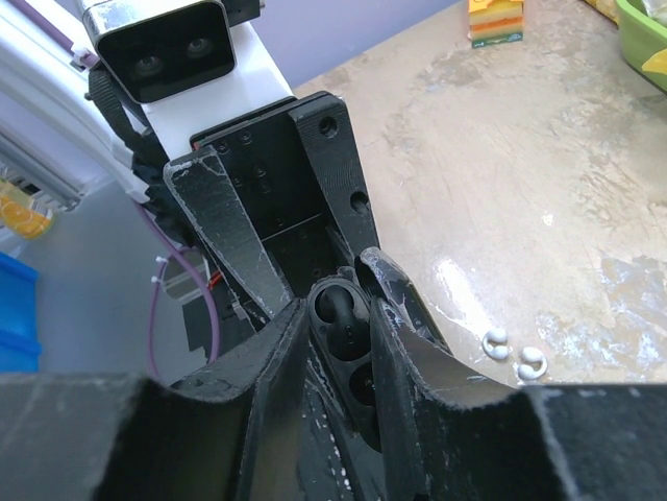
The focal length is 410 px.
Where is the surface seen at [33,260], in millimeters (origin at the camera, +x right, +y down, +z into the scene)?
(-490, 5, 644)

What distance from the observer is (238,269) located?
6.18 inches

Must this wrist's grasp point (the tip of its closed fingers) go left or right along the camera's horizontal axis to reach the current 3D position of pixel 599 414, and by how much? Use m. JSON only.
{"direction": "right", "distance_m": 0.022}

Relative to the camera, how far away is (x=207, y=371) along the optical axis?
0.267 feet

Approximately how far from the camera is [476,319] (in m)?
0.397

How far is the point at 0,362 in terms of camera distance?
1.558ft

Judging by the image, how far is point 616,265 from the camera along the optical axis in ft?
1.251

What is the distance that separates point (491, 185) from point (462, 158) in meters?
0.056

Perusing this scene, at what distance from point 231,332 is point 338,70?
0.452 metres

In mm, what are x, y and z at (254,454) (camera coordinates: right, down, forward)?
(-14, 32, 67)

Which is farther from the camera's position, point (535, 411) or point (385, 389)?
point (385, 389)

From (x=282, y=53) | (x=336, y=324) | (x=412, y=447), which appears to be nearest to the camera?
(x=412, y=447)

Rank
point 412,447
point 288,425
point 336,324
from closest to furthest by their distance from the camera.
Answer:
point 412,447
point 288,425
point 336,324

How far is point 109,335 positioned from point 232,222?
458 millimetres

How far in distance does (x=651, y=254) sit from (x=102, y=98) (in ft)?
1.482

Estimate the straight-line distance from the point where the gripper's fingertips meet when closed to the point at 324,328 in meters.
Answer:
0.010

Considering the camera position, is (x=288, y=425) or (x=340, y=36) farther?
(x=340, y=36)

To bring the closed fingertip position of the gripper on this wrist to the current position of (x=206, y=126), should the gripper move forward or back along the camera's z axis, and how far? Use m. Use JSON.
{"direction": "forward", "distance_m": 0.019}

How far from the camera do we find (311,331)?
14.6cm

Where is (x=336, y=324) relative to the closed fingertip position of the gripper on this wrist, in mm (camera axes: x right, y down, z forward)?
(-1, 5, -8)

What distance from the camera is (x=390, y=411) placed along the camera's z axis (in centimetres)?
9.7

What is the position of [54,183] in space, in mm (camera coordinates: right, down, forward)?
(-466, -120, 658)

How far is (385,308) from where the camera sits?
0.421 feet

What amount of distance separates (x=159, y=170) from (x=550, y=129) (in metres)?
0.432

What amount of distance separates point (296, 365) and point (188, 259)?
44.6 centimetres

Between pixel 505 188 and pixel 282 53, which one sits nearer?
pixel 505 188

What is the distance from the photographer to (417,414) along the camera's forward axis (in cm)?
6.3
